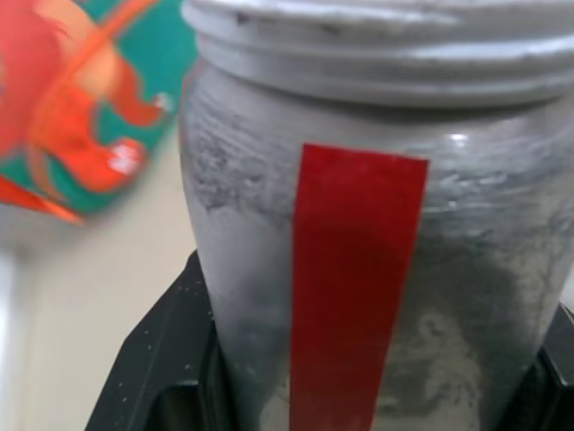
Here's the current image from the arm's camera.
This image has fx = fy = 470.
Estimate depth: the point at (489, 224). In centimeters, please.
4.9
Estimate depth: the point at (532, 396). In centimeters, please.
6.0
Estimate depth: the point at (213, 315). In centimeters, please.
6.4
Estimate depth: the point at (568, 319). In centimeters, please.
6.6
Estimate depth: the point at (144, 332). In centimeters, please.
6.7
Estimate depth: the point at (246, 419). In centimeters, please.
6.8
